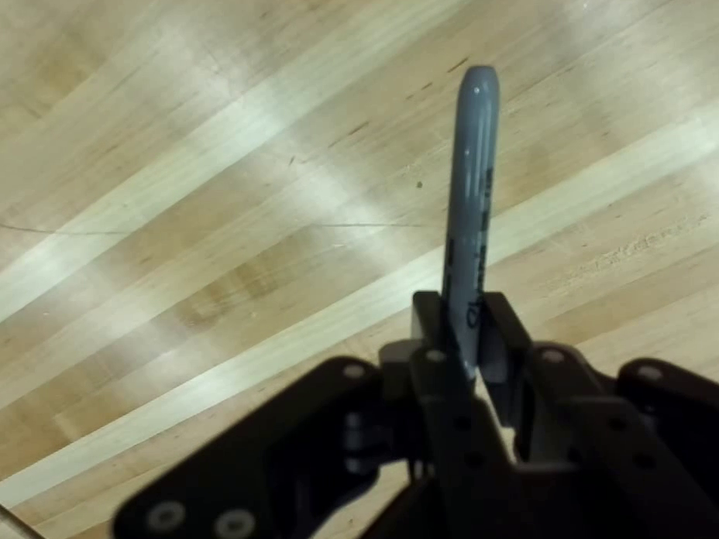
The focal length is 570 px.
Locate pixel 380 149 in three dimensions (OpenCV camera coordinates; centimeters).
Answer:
(1.1, -6.3, 29.6)

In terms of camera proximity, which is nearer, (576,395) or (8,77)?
(576,395)

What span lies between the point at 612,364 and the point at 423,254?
0.142m

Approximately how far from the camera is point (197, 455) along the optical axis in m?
0.094

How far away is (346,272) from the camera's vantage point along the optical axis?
0.332 m

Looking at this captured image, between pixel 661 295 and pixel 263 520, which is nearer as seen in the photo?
pixel 263 520

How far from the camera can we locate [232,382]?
1.242 feet

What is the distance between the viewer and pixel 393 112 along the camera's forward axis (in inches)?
11.27

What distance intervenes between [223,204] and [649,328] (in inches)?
10.21

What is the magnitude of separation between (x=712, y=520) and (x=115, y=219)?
1.041ft

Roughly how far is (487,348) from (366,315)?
0.193 metres

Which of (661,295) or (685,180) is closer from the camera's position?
(685,180)

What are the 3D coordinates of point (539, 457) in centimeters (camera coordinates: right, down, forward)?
(3.8, 4.0, 12.0)

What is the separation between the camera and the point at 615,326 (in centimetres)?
33.9

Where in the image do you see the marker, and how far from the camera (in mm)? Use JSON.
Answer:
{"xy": [472, 184], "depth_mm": 149}

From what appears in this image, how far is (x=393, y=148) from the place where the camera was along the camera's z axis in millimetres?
295

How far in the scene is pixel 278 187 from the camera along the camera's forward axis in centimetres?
31.0

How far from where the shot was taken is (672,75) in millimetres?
269
